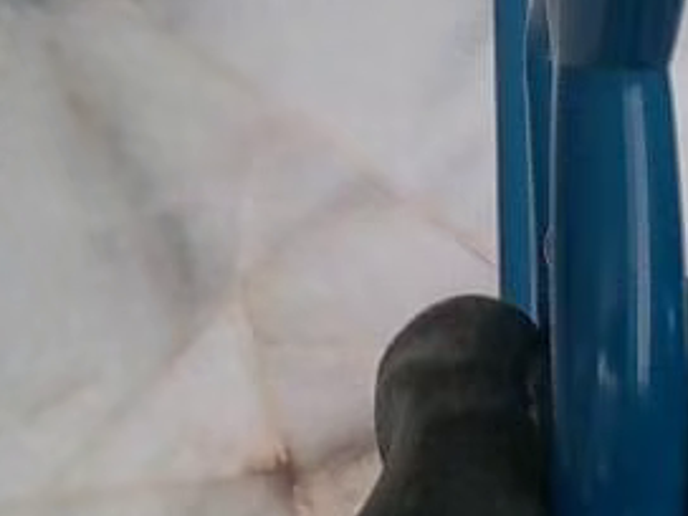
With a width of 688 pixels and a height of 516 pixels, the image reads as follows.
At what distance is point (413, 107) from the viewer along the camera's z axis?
81.5cm

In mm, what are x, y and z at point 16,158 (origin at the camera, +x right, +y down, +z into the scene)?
(-253, -77, 850)

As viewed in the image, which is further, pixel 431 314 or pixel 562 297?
pixel 431 314

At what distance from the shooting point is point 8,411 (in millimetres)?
761

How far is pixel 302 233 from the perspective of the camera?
30.78 inches

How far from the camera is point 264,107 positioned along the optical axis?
834 millimetres

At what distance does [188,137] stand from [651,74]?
78.4 cm

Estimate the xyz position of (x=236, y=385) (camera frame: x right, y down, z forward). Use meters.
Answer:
(-0.074, 0.092, 0.741)

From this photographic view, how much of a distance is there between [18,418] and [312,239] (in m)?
0.242

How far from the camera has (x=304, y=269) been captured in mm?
769

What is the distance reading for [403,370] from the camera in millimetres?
83

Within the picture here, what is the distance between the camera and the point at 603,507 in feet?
0.199

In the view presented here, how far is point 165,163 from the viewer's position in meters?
0.826

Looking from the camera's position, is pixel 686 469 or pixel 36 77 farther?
pixel 36 77

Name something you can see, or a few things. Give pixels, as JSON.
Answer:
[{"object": "thin blue plastic hanger", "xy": [600, 125]}]

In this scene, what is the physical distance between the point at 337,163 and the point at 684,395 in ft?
2.448

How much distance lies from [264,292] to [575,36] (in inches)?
27.77

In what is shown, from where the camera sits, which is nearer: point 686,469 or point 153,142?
point 686,469
